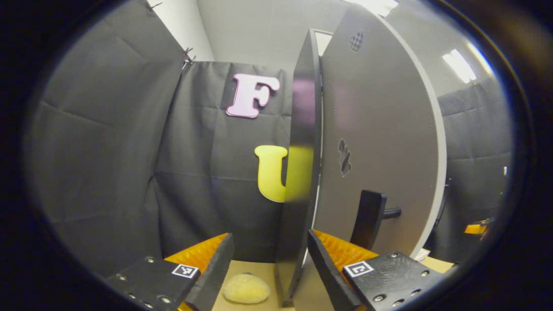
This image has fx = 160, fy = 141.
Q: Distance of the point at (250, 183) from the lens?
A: 34.0 inches
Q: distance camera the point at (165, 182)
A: 28.1 inches
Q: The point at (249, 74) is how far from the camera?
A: 39.1 inches
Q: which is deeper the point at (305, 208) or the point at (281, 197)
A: the point at (281, 197)
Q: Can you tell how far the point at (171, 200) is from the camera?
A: 28.0 inches
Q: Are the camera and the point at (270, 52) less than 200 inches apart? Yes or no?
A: yes
